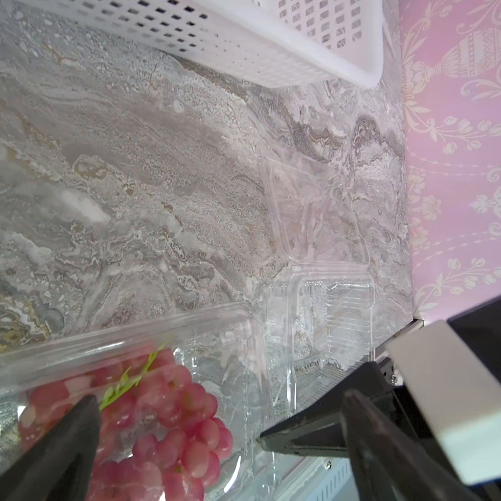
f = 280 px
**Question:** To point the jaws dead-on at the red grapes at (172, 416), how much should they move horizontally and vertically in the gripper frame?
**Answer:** 0.033m to the left / 0.089m down

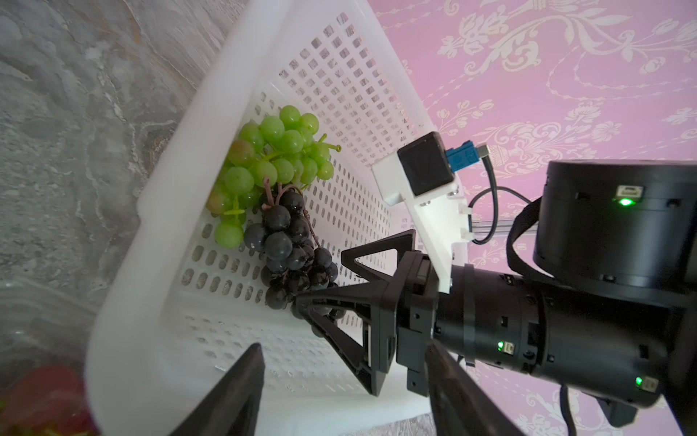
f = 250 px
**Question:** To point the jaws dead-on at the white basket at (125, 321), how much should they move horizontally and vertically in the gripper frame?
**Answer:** 0.061m to the left / 0.033m up

